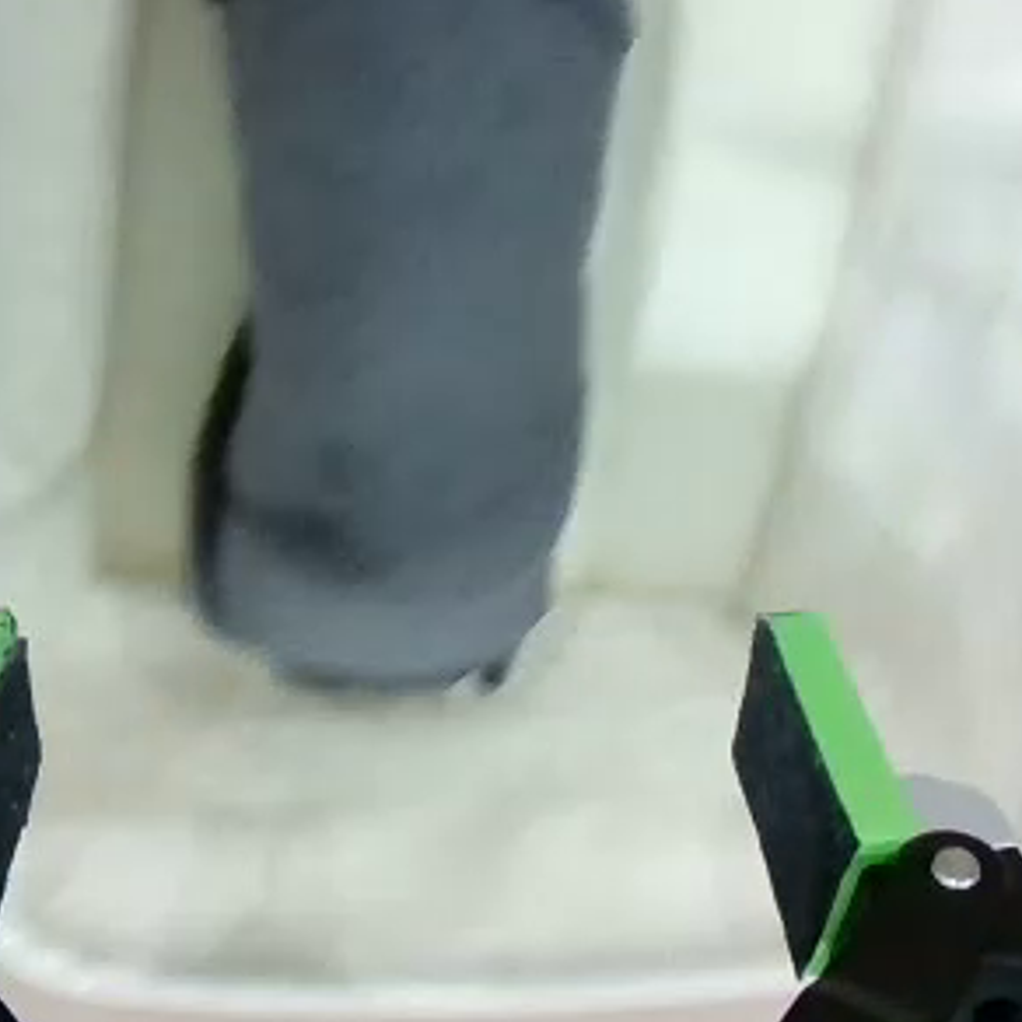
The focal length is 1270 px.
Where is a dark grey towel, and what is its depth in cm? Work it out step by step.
Pixel: (411, 271)
Endpoints: (238, 172), (602, 179)
Size in pixels = sqrt((602 - 238)^2 + (179 - 172)^2) = 364 px
Real size: about 6.8 cm
Depth = focal length * real size / size in pixels = 1270 * 6.8 / 364 = 23.7 cm
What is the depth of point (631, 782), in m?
0.275
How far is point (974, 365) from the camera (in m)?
0.268
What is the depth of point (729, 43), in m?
0.285
